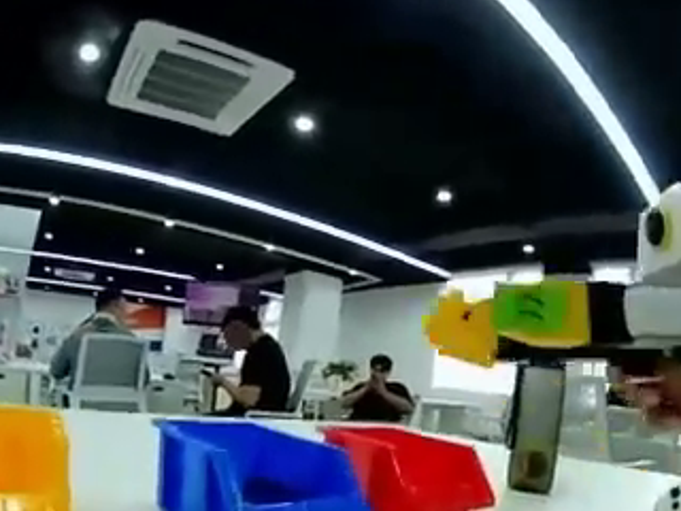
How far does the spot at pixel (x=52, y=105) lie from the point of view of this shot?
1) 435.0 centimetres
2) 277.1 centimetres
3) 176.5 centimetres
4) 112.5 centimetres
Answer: 2) 277.1 centimetres
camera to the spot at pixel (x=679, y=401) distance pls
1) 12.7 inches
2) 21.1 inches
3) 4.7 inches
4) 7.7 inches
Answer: 4) 7.7 inches
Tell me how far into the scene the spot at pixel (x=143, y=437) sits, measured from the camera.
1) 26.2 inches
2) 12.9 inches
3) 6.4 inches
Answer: 1) 26.2 inches
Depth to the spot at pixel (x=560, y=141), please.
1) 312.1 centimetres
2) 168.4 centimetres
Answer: 1) 312.1 centimetres
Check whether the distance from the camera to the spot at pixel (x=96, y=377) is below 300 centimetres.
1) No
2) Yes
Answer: 2) Yes
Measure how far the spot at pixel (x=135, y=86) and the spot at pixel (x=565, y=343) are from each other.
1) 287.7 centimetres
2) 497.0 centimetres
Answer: 1) 287.7 centimetres
